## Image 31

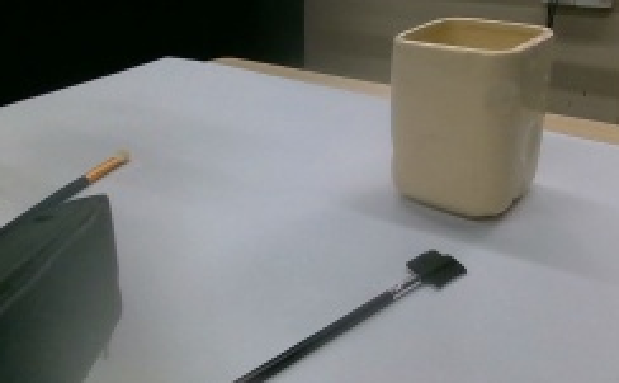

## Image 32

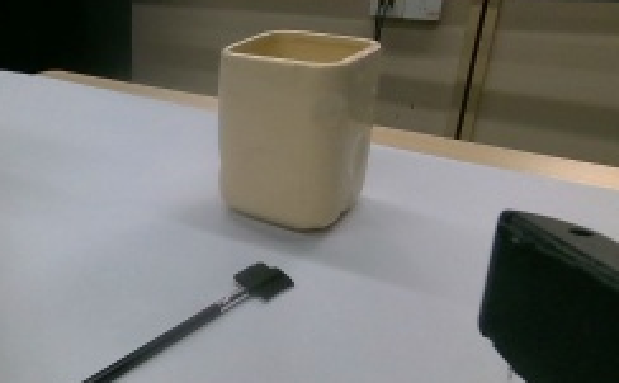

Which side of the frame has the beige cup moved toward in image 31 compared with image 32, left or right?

Right

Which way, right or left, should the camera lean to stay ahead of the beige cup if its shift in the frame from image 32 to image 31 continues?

Right

